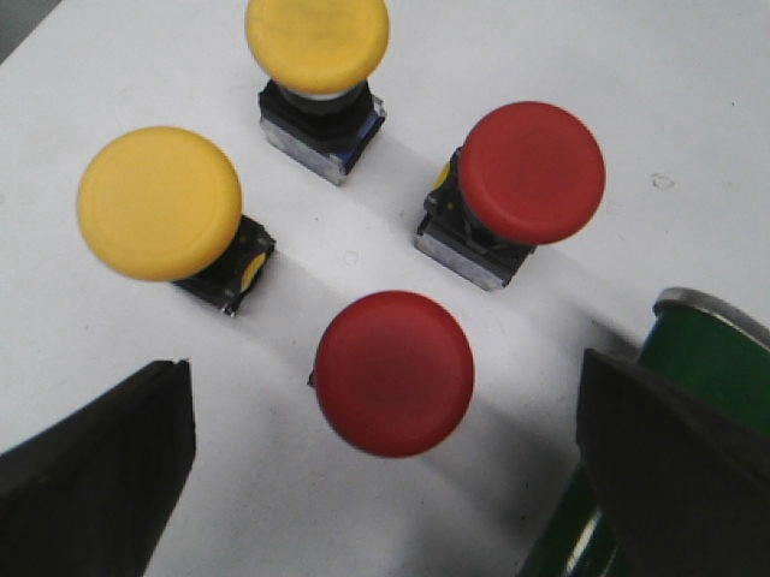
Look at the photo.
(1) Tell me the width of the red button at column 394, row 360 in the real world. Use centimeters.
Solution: I'd estimate 3.8 cm.
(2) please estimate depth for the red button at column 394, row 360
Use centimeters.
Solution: Its depth is about 13.9 cm.
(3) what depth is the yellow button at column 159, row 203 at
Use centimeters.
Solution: Somewhere near 14.1 cm.
